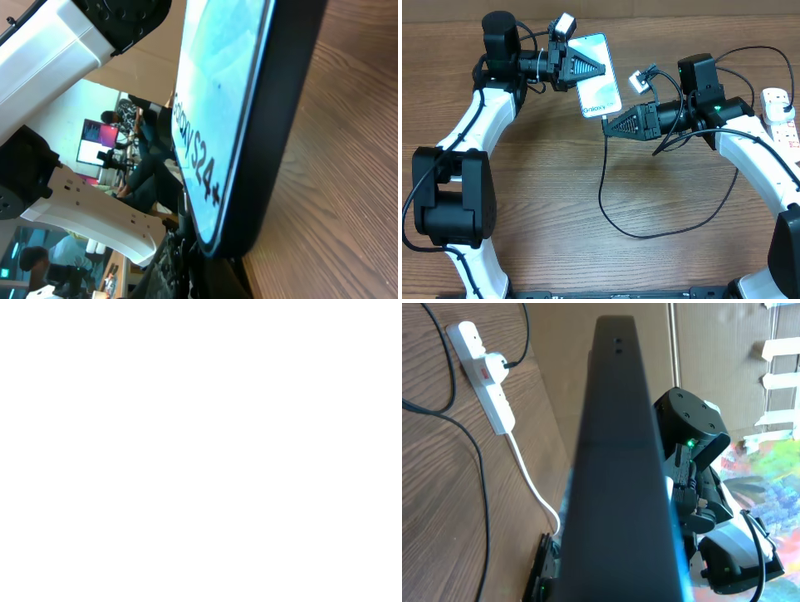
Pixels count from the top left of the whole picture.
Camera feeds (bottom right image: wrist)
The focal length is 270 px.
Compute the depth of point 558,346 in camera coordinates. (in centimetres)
Somewhere near 86.4 cm.
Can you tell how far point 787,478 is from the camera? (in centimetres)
Depth: 109.4 cm.
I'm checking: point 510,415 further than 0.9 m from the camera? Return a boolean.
false
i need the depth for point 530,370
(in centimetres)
81.4 cm or so.
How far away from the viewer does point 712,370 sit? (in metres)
Somewhere near 0.868 m.
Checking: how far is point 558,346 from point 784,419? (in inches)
The distance is about 33.4 in.
